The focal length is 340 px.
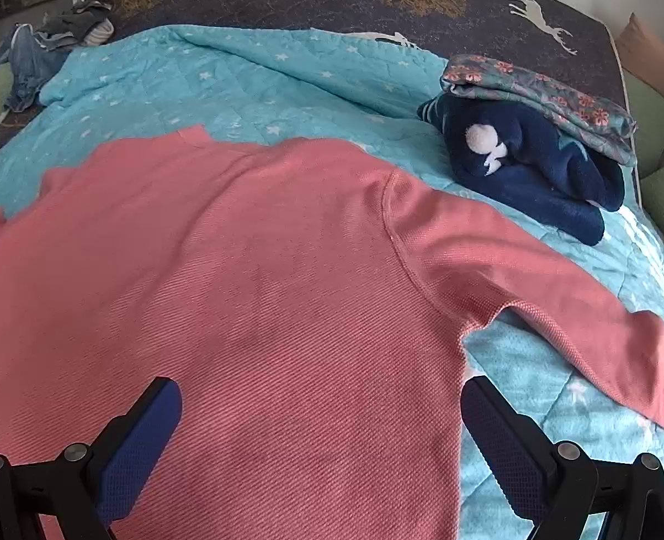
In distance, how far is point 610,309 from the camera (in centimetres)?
21.7

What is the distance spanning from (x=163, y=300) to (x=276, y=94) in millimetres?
556

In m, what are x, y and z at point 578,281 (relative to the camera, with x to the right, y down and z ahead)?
(0.207, 0.007, 0.232)

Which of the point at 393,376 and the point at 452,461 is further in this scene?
the point at 393,376

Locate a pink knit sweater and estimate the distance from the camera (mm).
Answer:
[237,281], 186 mm

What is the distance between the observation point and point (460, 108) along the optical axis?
0.933 ft

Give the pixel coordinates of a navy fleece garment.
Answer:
[530, 164]

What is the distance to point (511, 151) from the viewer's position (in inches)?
10.74

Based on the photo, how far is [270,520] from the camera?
105 mm

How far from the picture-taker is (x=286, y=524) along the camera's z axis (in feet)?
0.34

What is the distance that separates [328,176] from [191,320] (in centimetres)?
16.5

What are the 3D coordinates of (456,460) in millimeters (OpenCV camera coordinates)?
(56, 83, 126)

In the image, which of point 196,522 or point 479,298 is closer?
point 196,522

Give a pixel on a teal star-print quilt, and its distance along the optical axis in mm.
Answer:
(265, 82), 613 mm

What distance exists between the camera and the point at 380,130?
38.1 cm

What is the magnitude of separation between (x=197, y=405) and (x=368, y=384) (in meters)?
0.08

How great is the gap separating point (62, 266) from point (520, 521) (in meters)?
0.31

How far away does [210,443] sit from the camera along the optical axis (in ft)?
0.41

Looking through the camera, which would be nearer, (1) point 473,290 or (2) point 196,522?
(2) point 196,522

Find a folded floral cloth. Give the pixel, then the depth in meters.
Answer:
[541, 98], 0.239 meters

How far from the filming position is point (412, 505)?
11.4cm
